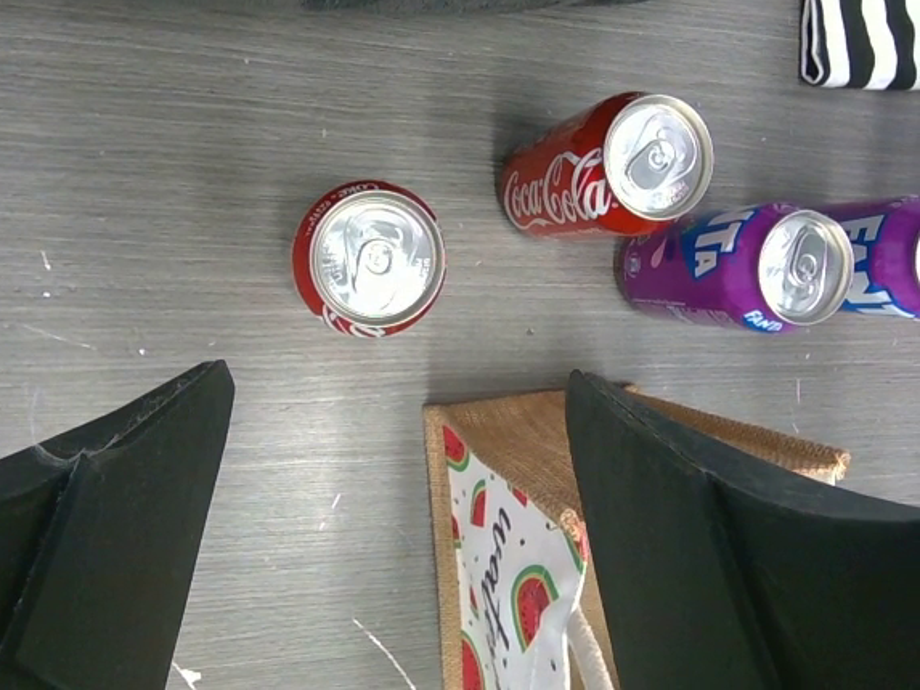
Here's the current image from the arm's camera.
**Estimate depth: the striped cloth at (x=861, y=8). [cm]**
It's roughly 41.2 cm from the lens.

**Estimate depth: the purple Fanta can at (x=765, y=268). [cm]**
It's roughly 28.8 cm from the lens.

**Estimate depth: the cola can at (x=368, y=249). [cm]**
It's roughly 24.6 cm from the lens.

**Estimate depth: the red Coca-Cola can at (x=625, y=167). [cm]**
It's roughly 26.8 cm from the lens.

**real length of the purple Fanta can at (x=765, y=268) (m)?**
I make the purple Fanta can at (x=765, y=268) about 0.120 m.

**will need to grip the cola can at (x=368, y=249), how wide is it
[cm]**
I'd say 6.0 cm.

